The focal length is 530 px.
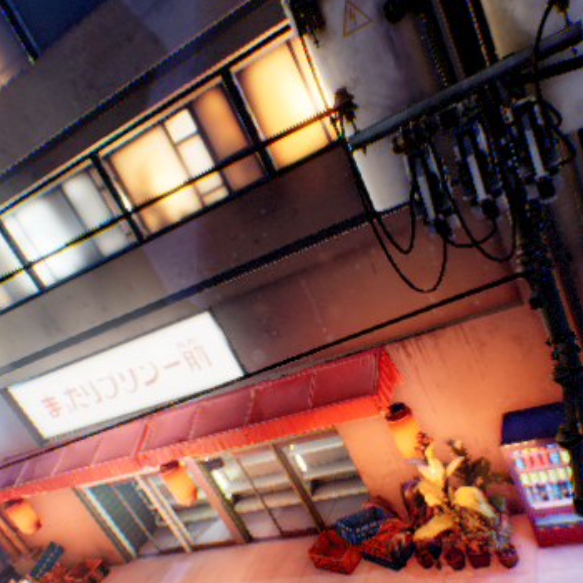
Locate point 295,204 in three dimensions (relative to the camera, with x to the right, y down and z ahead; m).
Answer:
(0.10, -1.24, 8.22)

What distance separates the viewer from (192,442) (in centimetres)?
948

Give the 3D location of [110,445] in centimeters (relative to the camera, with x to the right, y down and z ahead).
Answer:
(-369, 324, 1106)

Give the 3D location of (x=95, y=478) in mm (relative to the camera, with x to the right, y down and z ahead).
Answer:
(-3974, 3893, 10907)

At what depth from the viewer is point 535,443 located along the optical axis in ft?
23.2

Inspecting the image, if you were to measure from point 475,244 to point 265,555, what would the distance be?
1007cm

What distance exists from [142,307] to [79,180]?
2.77 metres

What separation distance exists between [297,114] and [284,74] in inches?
22.7

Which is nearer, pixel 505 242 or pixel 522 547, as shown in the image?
pixel 505 242

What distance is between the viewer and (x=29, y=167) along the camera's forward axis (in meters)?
9.85

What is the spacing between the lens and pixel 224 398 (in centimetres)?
984

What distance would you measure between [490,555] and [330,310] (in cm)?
487

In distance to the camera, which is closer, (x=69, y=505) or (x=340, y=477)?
(x=340, y=477)

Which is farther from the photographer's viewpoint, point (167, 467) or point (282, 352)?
point (167, 467)

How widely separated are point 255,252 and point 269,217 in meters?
0.63

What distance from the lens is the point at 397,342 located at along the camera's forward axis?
8.36 meters

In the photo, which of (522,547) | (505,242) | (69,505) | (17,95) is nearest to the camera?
(505,242)

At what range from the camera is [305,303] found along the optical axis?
907cm

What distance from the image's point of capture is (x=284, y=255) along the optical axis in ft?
28.2

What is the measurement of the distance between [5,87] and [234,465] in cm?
867

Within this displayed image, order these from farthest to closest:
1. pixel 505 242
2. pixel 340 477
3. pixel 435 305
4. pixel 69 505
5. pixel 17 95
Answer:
1. pixel 69 505
2. pixel 340 477
3. pixel 17 95
4. pixel 505 242
5. pixel 435 305

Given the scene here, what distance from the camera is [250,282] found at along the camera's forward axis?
9001mm

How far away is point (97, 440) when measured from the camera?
11509mm
